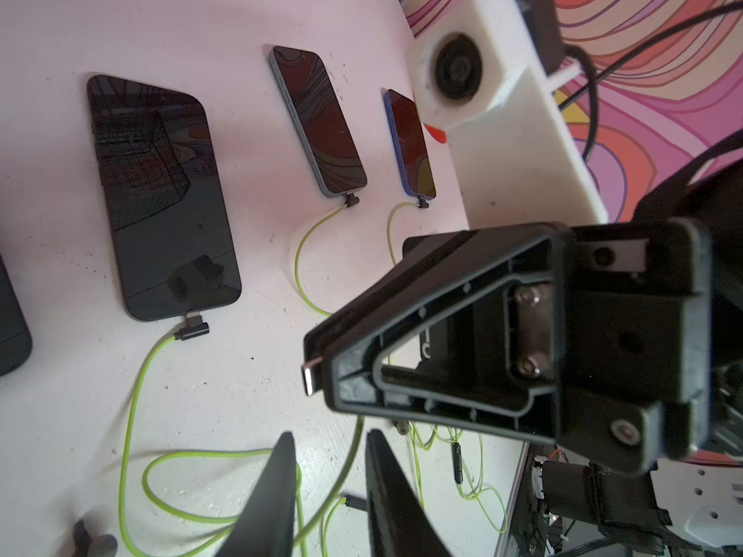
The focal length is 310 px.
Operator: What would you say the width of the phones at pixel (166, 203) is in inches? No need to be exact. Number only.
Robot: 3
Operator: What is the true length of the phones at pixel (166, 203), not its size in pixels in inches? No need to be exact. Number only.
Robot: 6
